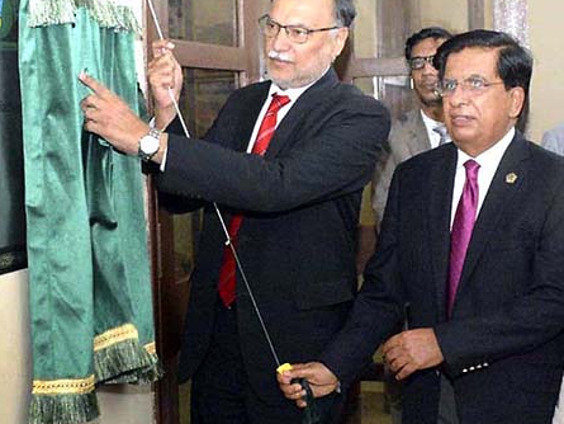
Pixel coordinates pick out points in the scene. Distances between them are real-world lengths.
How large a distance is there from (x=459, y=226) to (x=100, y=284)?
0.76 m

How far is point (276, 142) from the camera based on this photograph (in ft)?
7.82

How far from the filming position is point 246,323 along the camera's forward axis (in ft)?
7.67

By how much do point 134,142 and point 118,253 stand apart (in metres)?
0.28

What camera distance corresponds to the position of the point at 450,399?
2.26 m

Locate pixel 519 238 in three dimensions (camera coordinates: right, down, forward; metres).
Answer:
(0.48, 0.05, 2.23)

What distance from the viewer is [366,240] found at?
3.69 meters

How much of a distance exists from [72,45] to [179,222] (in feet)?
2.82

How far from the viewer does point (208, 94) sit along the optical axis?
119 inches

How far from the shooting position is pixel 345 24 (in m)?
2.44

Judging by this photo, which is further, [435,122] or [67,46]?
[435,122]

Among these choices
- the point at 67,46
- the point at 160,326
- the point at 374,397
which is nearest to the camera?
the point at 67,46

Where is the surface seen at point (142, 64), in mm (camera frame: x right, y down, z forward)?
(-331, -351, 2559)

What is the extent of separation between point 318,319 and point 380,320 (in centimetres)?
14

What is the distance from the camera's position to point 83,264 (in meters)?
2.12

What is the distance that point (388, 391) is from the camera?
3.19 m

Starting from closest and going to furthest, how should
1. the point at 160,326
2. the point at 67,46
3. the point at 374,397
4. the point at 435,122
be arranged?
the point at 67,46 < the point at 160,326 < the point at 435,122 < the point at 374,397

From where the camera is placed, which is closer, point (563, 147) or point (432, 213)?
point (432, 213)

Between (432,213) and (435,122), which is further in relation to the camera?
(435,122)

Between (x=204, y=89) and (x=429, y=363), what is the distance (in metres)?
1.13

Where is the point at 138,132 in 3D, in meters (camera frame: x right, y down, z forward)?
(-0.28, -0.16, 2.12)

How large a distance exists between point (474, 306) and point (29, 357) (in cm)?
91

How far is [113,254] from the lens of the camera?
226 cm
